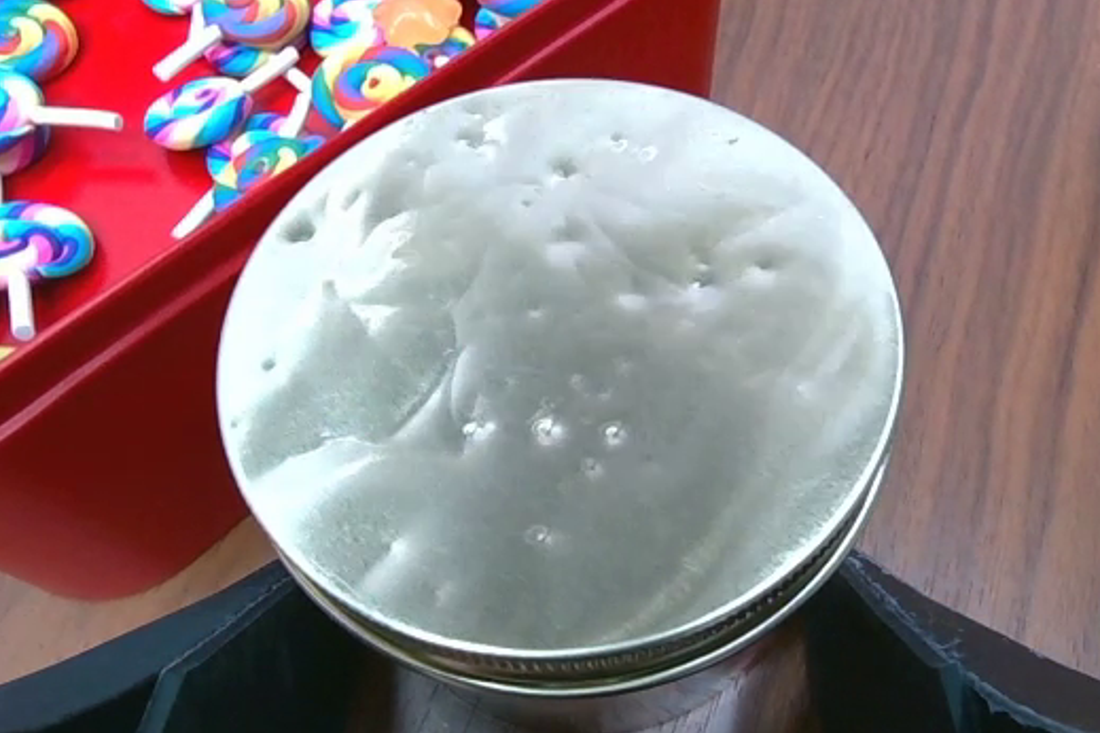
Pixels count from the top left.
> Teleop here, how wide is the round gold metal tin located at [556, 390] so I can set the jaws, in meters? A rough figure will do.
0.08 m
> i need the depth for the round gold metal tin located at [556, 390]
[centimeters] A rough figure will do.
9 cm
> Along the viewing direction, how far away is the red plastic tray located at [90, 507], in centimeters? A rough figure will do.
12 cm
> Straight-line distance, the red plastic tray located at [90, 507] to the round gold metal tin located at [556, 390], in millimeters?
77 mm
